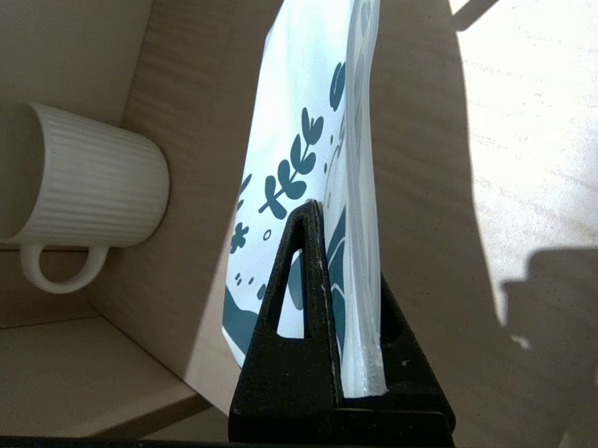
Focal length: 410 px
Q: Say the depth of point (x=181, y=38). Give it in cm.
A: 30.8
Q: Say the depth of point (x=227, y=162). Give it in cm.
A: 27.9
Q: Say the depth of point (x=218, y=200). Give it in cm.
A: 28.5
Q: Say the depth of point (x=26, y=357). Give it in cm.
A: 26.2
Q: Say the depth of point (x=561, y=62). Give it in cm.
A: 18.2
